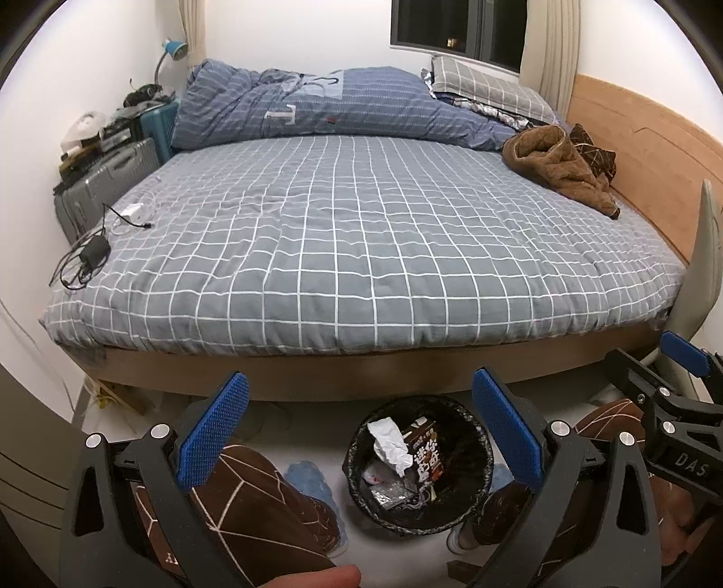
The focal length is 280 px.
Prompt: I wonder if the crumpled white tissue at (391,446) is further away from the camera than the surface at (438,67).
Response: No

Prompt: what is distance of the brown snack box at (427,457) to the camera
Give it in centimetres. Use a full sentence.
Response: From the viewpoint of this photo, the brown snack box at (427,457) is 49.7 centimetres away.

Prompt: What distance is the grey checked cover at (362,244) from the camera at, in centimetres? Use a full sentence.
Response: The range from the camera to the grey checked cover at (362,244) is 42.0 centimetres.

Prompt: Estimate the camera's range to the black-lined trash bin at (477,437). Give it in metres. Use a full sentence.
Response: Measured from the camera, the black-lined trash bin at (477,437) is 0.458 metres away.

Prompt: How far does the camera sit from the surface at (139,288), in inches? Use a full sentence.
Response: The surface at (139,288) lies at roughly 13.0 inches from the camera.

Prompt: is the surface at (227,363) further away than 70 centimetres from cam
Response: No

